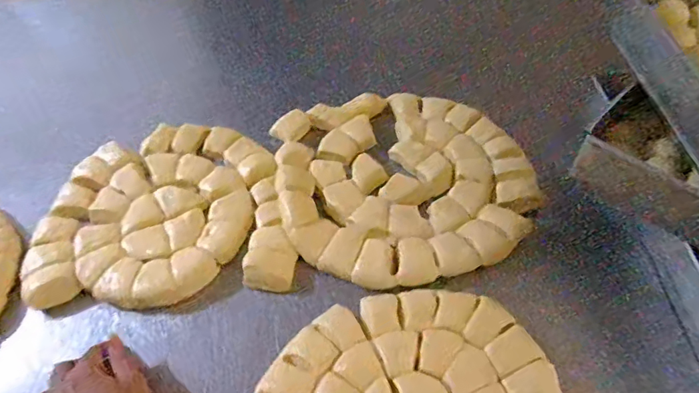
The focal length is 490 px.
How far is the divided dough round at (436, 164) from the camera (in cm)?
59.4
